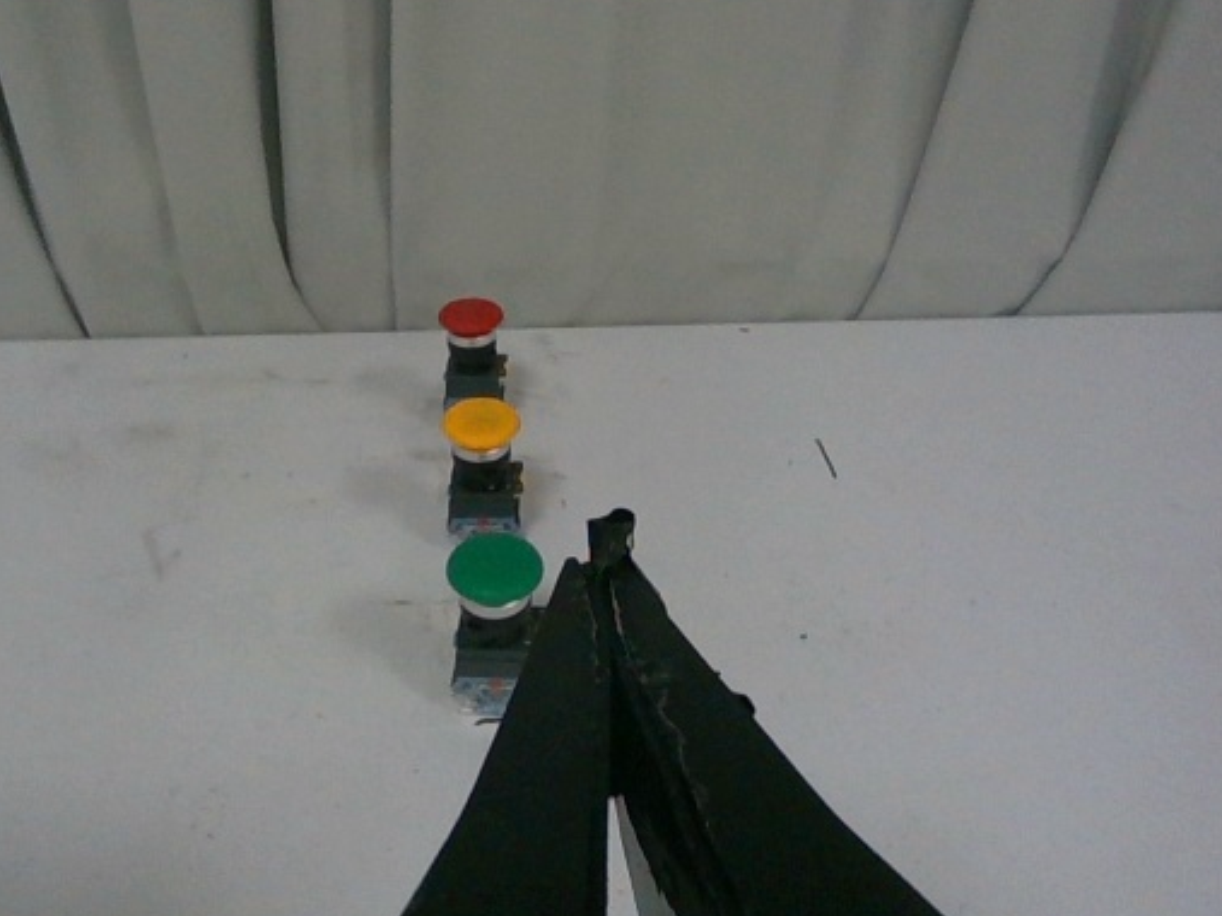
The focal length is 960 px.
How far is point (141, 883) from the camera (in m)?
0.350
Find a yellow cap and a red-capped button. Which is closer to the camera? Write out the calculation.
Yellow cap: pixel (480, 423), depth ~ 46.3 cm
Red-capped button: pixel (468, 314), depth ~ 56.1 cm
Depths: 46.3 < 56.1
Answer: yellow cap
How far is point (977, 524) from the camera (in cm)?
50.5
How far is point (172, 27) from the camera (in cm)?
55.0
